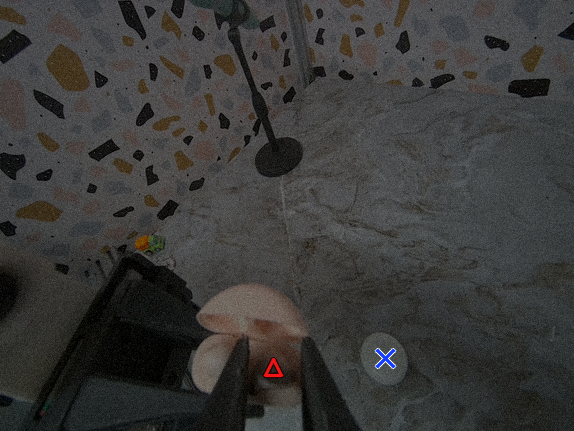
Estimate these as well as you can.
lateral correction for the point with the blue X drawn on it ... right
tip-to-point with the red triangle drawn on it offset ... right 0.0 centimeters, then down 0.5 centimeters, then back 0.3 centimeters
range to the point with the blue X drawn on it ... 27.4 centimeters
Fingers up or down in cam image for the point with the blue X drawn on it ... down
